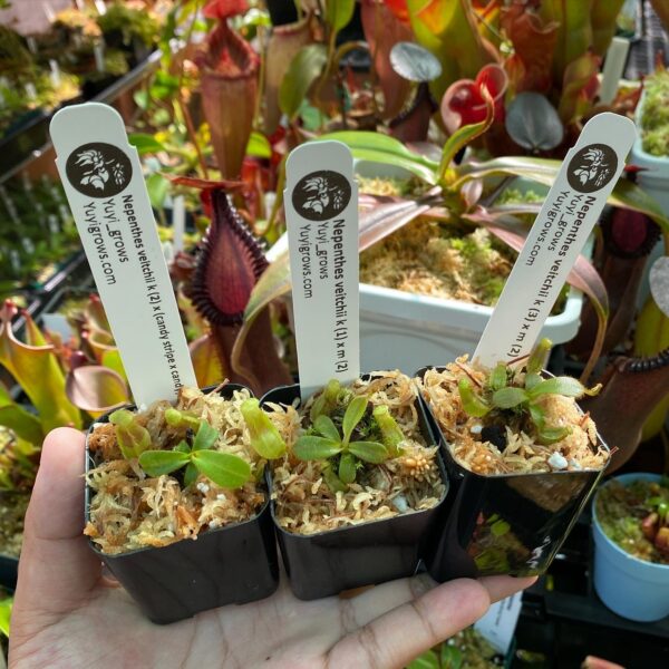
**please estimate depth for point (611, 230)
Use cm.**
The distance between the lens and point (611, 230) is 45.0 cm.

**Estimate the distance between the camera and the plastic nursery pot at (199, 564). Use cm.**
In camera coordinates, the plastic nursery pot at (199, 564) has a depth of 31.1 cm.

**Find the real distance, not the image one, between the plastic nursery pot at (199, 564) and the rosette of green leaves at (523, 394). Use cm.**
Measured point to point, the plastic nursery pot at (199, 564) and the rosette of green leaves at (523, 394) are 12.4 cm apart.

